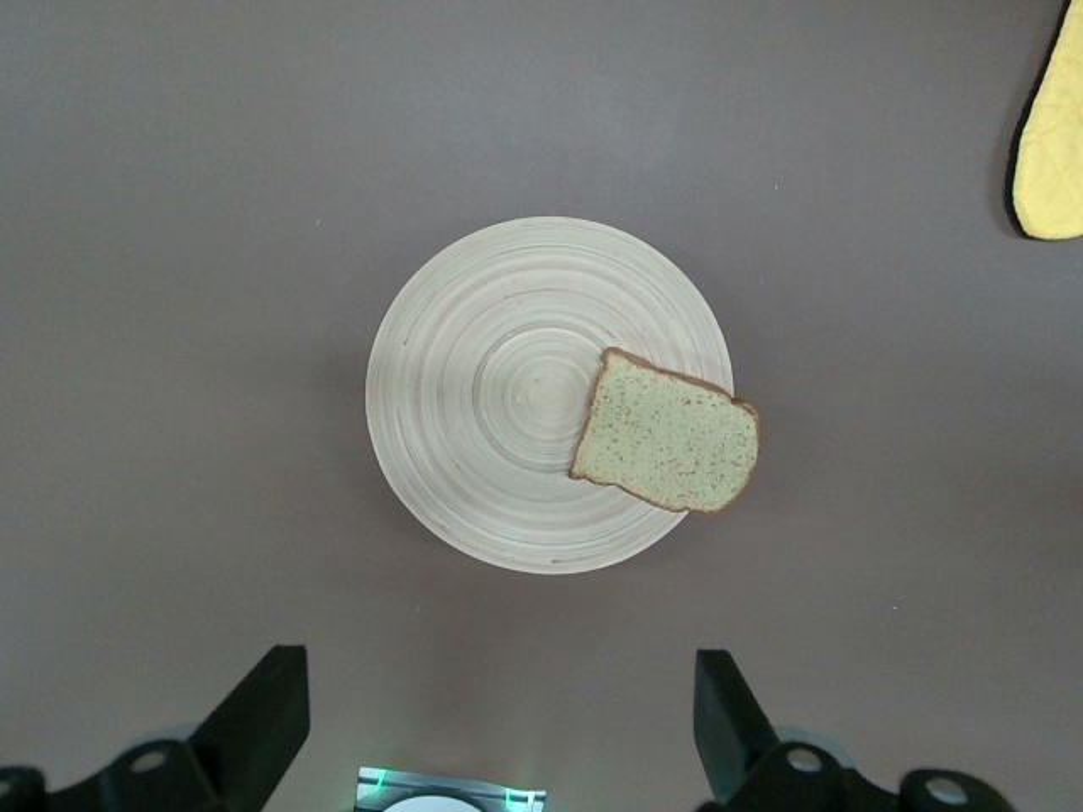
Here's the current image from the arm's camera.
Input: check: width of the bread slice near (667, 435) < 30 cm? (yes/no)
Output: yes
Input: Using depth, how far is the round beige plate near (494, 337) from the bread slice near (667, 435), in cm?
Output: 16.4
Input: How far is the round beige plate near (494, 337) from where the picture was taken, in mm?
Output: 549
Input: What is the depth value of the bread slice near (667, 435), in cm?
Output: 53.4
